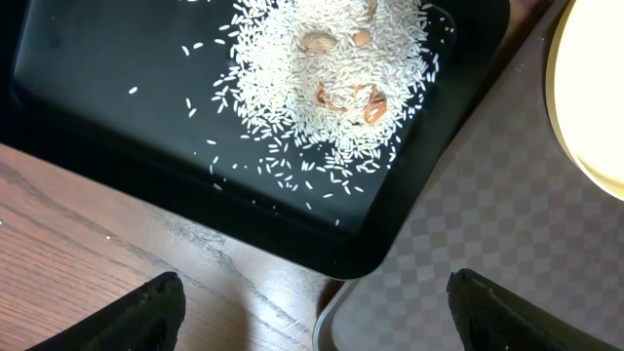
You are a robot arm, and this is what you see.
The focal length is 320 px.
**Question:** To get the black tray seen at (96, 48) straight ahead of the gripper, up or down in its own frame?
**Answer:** up

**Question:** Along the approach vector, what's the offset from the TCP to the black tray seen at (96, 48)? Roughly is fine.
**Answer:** ~14 centimetres

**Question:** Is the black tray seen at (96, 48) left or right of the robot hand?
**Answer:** left

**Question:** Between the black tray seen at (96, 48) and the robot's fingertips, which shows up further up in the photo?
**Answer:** the black tray seen at (96, 48)

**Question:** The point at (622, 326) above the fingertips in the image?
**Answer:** no

